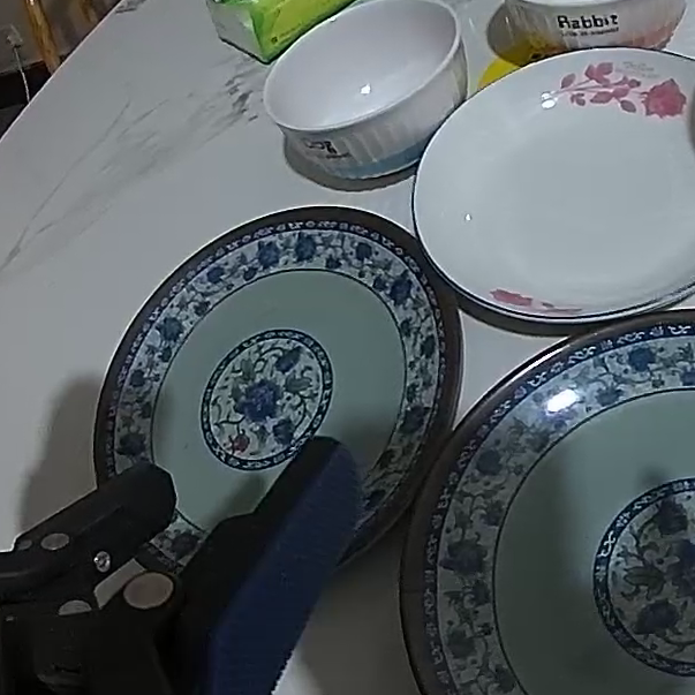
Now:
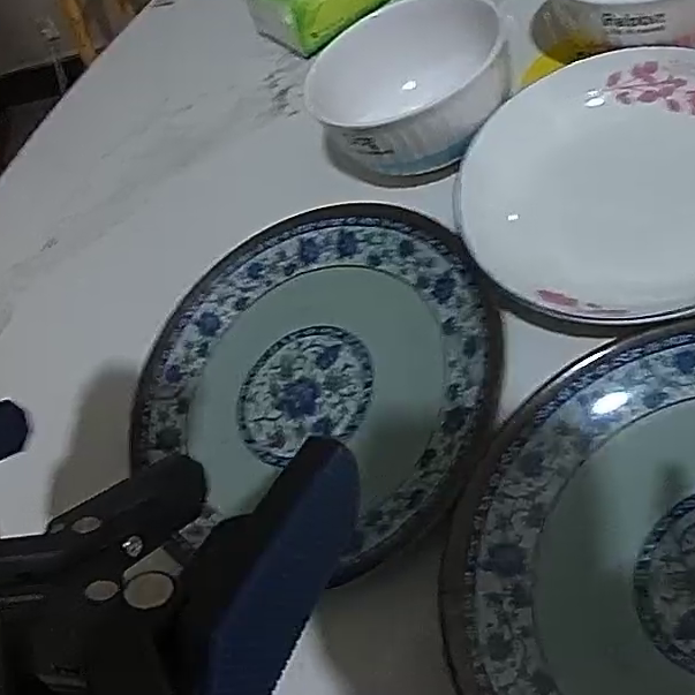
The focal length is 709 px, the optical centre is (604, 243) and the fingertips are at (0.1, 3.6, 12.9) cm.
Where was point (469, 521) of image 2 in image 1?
[428, 520]
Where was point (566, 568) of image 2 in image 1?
[525, 565]
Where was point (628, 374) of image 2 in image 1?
[583, 372]
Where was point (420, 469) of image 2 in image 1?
[379, 470]
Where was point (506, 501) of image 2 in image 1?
[465, 500]
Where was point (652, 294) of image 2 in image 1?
[606, 292]
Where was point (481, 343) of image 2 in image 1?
[438, 344]
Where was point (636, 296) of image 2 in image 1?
[590, 295]
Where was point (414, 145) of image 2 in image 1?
[371, 148]
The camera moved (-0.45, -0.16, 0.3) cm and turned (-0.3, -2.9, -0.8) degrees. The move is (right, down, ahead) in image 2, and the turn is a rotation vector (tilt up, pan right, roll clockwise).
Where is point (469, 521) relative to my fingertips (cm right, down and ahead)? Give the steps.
In image 1: (428, 520)
Lens distortion: too large to triangulate
Depth by eye: about 23.5 cm
Right of the camera: about -4.8 cm
Down from the camera: about 9.9 cm
From the fingertips = (right, down, depth) - fingertips = (-4.8, 9.9, 23.5) - (0.1, 3.6, 12.9) = (-4.9, 6.3, 10.6) cm
Would closing now pinch that exact spot? no
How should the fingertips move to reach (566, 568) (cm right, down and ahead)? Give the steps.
In image 1: (525, 565)
Lens distortion: too large to triangulate
Depth by eye: about 23.2 cm
Right of the camera: about -1.4 cm
Down from the camera: about 11.5 cm
From the fingertips = (right, down, depth) - fingertips = (-1.4, 11.5, 23.2) - (0.1, 3.6, 12.9) = (-1.5, 7.9, 10.3) cm
Would closing now pinch that exact spot? no
